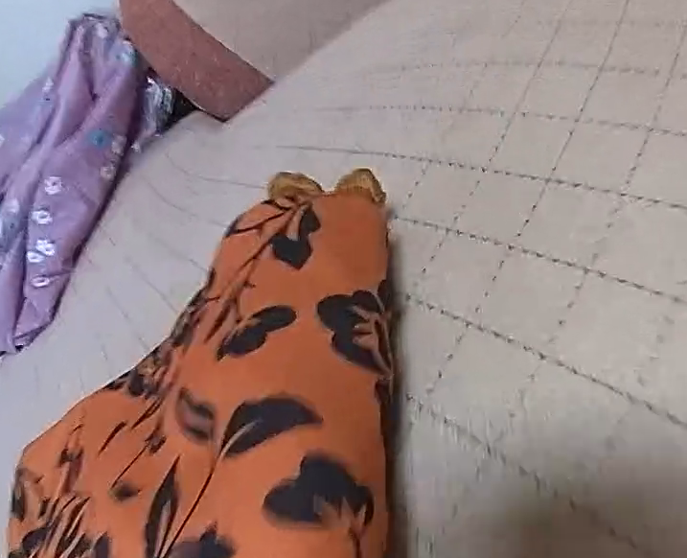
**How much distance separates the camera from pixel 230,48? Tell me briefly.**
That's 556 millimeters.

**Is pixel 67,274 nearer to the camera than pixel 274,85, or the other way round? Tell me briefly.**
Pixel 274,85 is nearer.

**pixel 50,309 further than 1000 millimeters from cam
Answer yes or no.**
No.

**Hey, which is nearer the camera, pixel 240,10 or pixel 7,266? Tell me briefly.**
Going with pixel 240,10.

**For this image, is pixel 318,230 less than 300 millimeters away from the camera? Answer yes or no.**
Yes.

